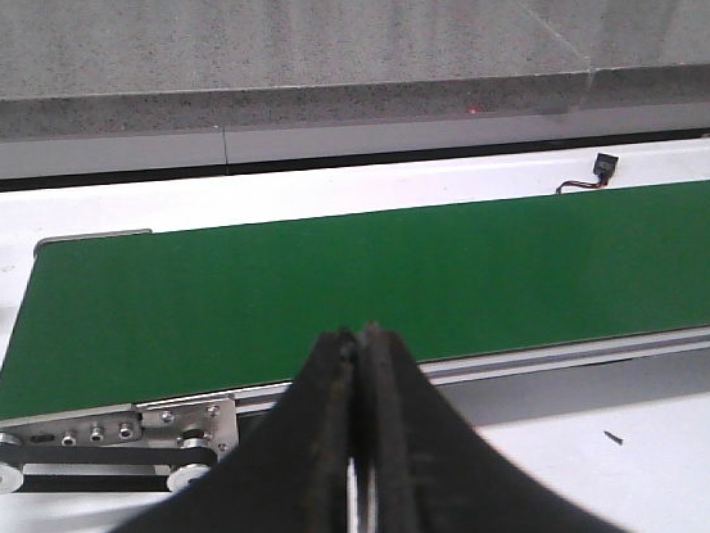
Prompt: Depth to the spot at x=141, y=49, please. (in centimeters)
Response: About 63.2 cm.

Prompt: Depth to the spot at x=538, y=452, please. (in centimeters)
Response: About 41.2 cm.

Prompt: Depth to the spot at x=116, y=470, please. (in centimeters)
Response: About 35.0 cm.

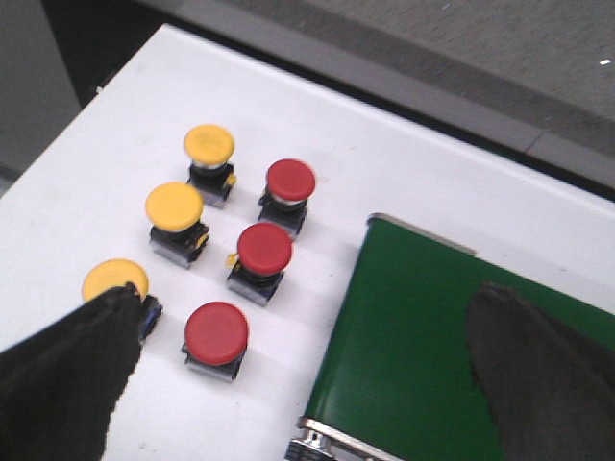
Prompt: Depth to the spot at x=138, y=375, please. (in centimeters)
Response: About 33.5 cm.

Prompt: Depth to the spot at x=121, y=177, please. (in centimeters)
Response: About 41.1 cm.

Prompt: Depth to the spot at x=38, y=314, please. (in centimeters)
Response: About 34.2 cm.

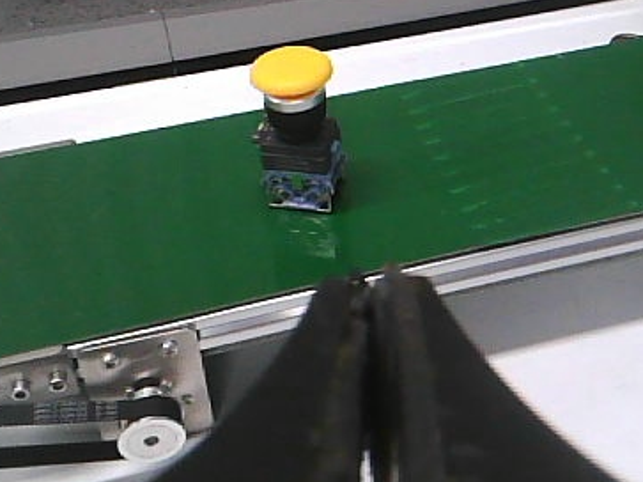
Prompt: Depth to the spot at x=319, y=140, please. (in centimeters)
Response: About 40.3 cm.

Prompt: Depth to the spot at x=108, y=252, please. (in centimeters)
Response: About 41.8 cm.

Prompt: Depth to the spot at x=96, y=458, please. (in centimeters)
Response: About 38.8 cm.

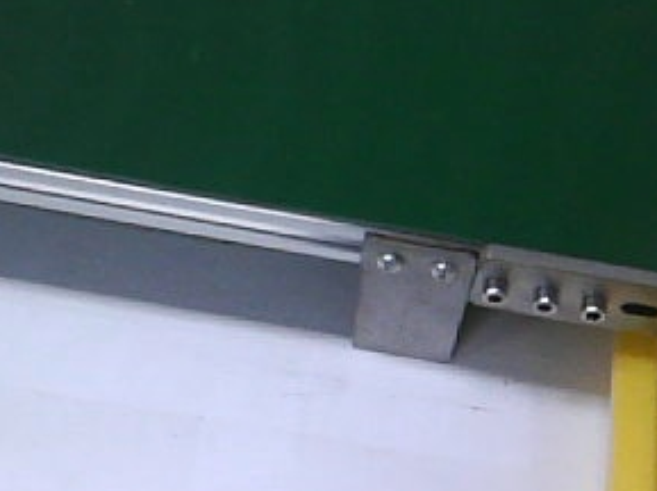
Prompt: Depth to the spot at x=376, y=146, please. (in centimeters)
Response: About 33.2 cm.

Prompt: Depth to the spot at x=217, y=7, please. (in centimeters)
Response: About 35.7 cm.

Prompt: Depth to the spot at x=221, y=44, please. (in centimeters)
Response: About 34.9 cm.

